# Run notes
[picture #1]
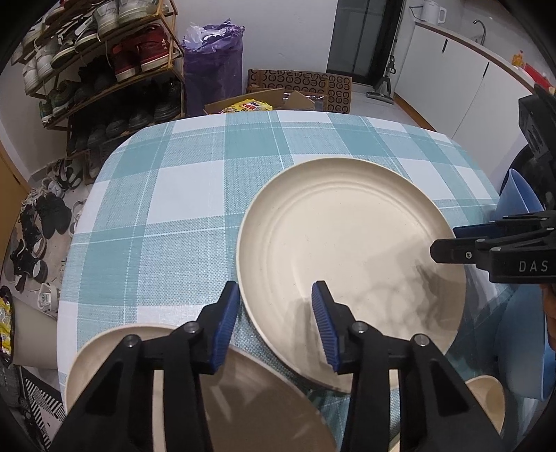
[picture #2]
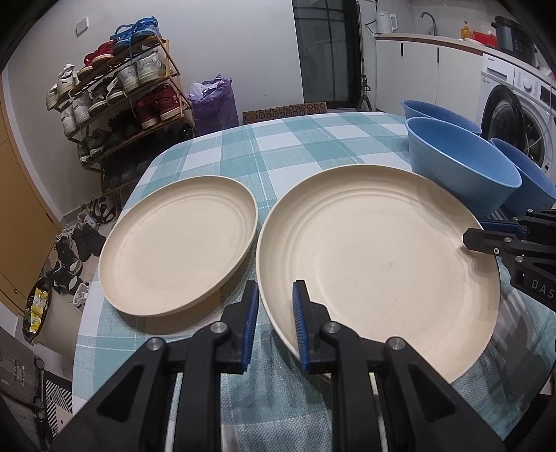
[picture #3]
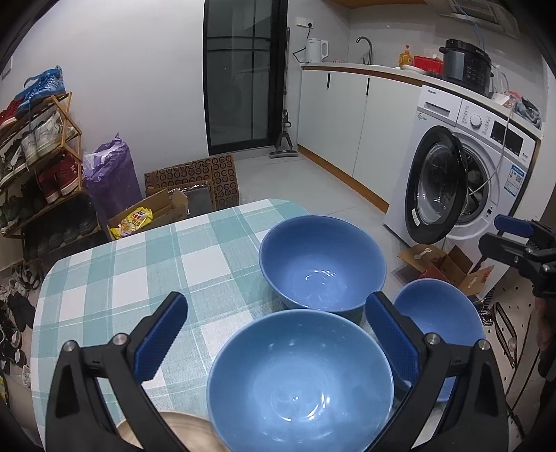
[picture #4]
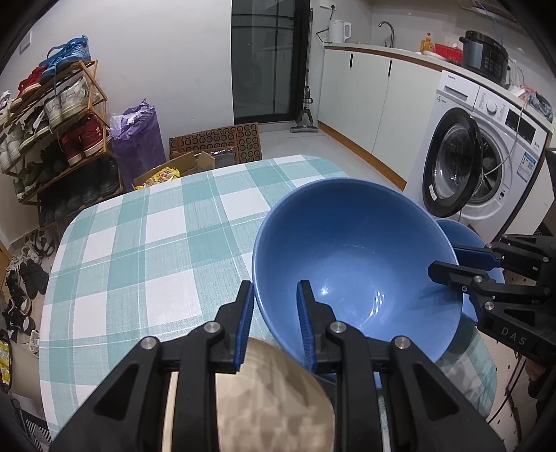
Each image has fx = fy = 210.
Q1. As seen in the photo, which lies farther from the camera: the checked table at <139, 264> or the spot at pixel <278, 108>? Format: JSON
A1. {"result": "spot at pixel <278, 108>"}

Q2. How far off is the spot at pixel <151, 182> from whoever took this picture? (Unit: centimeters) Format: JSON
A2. {"result_cm": 72.1}

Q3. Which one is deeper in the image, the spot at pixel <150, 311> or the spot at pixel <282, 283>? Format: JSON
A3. {"result": "spot at pixel <150, 311>"}

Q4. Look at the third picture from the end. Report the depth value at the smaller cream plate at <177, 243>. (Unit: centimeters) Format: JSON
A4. {"result_cm": 22.1}

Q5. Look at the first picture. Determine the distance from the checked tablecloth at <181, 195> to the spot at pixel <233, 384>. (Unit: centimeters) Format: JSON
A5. {"result_cm": 16.8}

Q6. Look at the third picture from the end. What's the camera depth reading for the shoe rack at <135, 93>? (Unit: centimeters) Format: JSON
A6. {"result_cm": 64.1}

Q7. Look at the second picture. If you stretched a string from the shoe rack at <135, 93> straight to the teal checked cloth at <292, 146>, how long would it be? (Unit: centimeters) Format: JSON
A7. {"result_cm": 84.8}

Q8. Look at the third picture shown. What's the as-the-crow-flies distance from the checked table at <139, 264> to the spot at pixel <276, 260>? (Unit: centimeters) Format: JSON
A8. {"result_cm": 26.6}

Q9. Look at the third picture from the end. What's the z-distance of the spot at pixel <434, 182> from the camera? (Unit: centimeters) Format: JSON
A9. {"result_cm": 16.6}

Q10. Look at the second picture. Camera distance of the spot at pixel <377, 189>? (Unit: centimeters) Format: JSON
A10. {"result_cm": 20.0}

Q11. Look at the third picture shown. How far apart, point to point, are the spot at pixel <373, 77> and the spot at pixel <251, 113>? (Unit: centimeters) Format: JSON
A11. {"result_cm": 106.0}

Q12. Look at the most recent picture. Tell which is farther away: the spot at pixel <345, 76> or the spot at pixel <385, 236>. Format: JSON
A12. {"result": "spot at pixel <345, 76>"}

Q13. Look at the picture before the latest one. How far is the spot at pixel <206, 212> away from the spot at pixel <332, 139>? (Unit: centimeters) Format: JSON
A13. {"result_cm": 108.5}

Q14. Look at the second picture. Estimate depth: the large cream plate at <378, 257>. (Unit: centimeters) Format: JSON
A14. {"result_cm": 16.2}

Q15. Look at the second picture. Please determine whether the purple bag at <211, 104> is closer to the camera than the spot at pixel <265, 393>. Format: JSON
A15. {"result": false}

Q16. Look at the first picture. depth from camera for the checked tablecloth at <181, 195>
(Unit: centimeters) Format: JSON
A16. {"result_cm": 19.0}

